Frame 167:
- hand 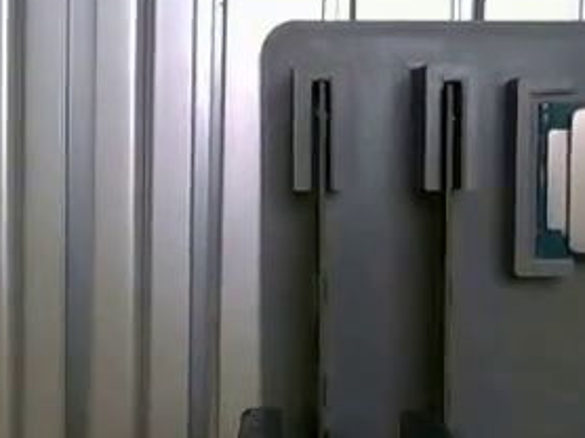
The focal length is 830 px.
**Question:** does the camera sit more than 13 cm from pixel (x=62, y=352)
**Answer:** yes

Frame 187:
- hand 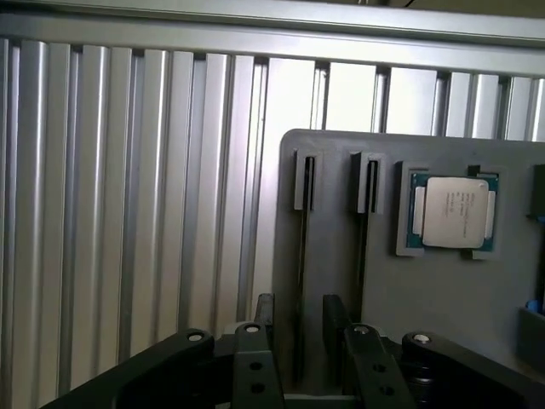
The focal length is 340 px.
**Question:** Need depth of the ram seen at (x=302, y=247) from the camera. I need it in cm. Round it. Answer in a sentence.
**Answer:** The ram seen at (x=302, y=247) sits 21 cm from the camera.

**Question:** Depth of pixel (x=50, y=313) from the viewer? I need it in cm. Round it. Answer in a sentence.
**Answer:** Pixel (x=50, y=313) sits 22 cm from the camera.

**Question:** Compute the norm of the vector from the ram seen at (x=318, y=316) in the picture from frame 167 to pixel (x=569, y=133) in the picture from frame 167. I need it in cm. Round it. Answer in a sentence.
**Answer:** The distance of the ram seen at (x=318, y=316) in the picture from frame 167 from pixel (x=569, y=133) in the picture from frame 167 is about 9 cm.

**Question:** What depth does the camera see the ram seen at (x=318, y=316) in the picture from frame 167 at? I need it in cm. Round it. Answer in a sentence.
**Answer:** The ram seen at (x=318, y=316) in the picture from frame 167 sits 25 cm from the camera.

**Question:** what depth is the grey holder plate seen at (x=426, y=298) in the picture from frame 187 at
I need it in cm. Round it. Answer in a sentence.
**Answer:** The distance between the lens and the grey holder plate seen at (x=426, y=298) in the picture from frame 187 is 22 cm.

